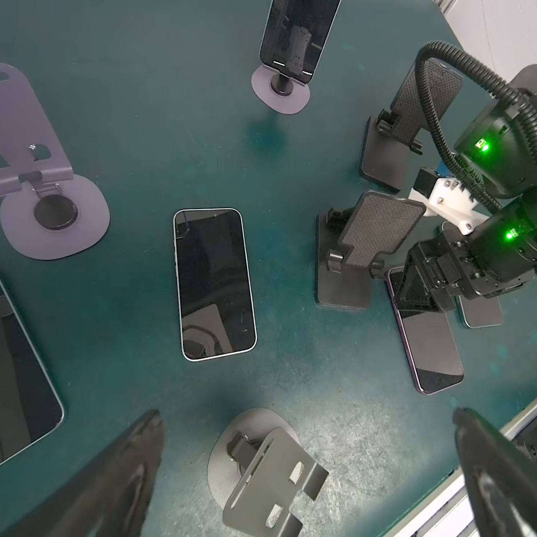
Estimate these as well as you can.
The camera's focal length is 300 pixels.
Prompt: Is there more horizontal room between the black folding stand @ (381, 222) and the left edge of the photo than between it and the right edge?
Response: yes

Prompt: To come at the purple-cased phone @ (430, 338) from its side facing away from the gripper, should you approach it from its right or left, in the camera's view?
Response: right

